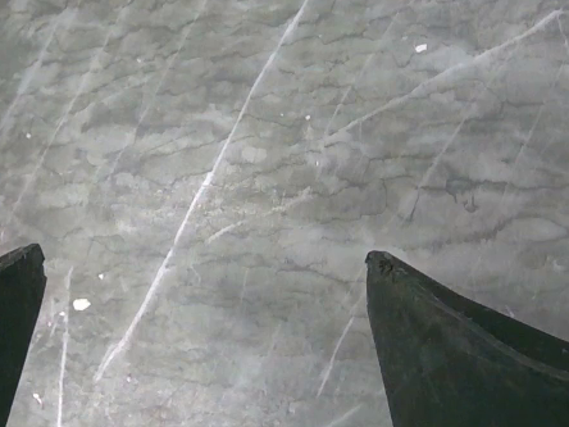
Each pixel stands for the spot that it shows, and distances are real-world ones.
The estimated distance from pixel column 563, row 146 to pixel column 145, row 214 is 6 inches.
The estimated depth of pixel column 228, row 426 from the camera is 9 inches.
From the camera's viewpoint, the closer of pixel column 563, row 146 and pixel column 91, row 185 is pixel column 563, row 146.
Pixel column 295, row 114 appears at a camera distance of 9 inches.
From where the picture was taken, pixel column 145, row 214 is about 9 inches away.
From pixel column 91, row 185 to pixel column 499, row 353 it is 8 inches.
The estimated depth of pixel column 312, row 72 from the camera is 9 inches.
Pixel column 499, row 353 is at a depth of 3 inches.
